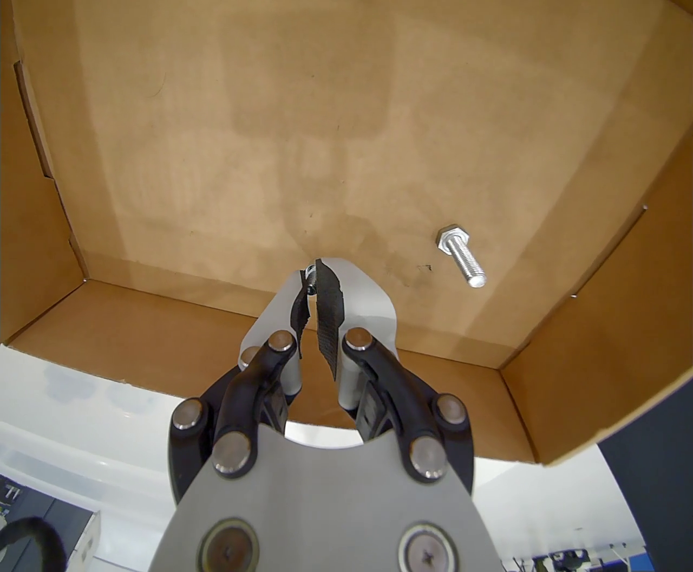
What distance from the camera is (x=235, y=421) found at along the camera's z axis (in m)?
0.063

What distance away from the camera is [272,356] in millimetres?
84

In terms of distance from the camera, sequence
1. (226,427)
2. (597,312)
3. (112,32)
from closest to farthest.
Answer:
1. (226,427)
2. (112,32)
3. (597,312)

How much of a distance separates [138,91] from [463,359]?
235 millimetres

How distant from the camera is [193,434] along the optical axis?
65 millimetres

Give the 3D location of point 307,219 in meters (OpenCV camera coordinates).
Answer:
(-0.015, -0.029, 0.134)

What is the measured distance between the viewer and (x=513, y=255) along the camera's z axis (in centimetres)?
13.3

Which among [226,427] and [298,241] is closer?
[226,427]

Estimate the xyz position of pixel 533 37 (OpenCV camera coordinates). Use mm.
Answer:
(72, -86, 84)

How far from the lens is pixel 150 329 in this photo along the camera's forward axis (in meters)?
0.153

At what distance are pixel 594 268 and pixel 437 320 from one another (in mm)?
88

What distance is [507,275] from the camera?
14.0 cm

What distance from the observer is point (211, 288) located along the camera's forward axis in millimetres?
167

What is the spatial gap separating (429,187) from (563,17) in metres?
0.075

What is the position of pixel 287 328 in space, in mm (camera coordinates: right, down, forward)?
(-18, 20, 96)

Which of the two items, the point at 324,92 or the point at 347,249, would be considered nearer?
the point at 324,92

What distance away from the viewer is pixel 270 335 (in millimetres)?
93

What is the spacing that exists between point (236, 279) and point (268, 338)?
0.278 ft

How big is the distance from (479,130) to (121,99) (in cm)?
15.7

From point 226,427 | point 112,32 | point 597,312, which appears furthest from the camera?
point 597,312

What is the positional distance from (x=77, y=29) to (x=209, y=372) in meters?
0.168

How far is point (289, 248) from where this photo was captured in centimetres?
14.5
